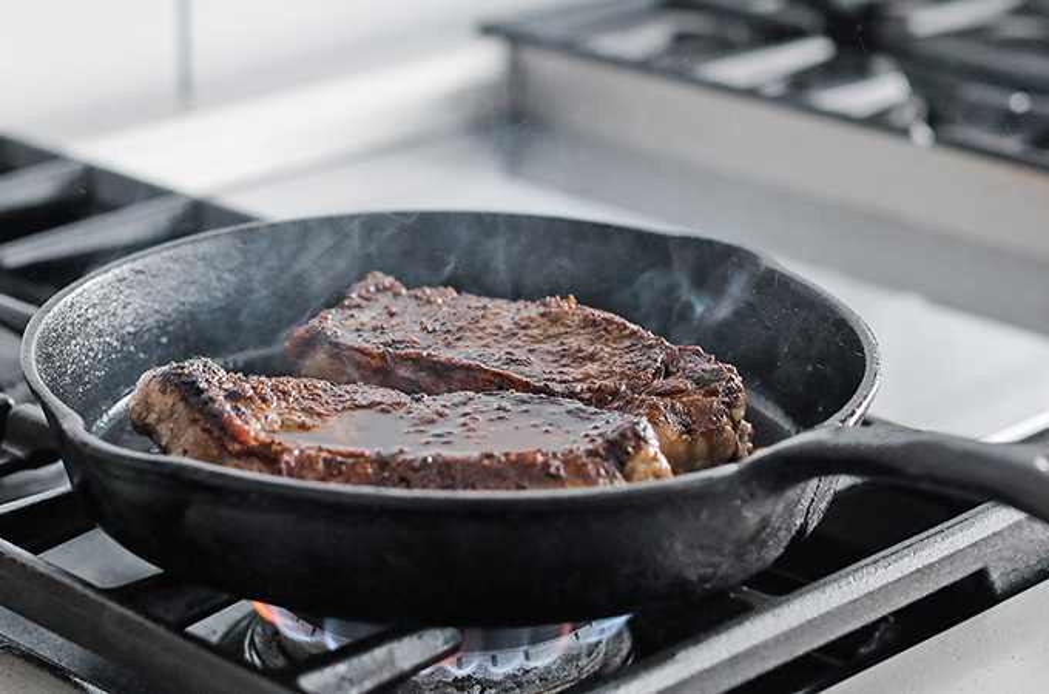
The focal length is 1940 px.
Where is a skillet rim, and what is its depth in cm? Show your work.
Position in the image: (392, 494)
Edge pixels: (40, 401), (873, 395)
Span in the image = √((873 − 40)² + (401 − 395)²) = 833 px
Real span ≈ 26.5 cm
Distance from the camera = focal length × real span ÷ span in the image = 1940 × 26.5 ÷ 833 = 61.7 cm
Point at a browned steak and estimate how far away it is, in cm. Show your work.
Position in the image: (387, 434)
Edge pixels: (128, 411), (665, 461)
Span in the image = √((665 − 128)² + (461 − 411)²) = 539 px
Real span ≈ 19.4 cm
Distance from the camera = focal length × real span ÷ span in the image = 1940 × 19.4 ÷ 539 = 69.8 cm
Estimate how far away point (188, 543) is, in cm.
64.3
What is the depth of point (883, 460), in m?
0.611
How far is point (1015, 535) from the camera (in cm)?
77.4
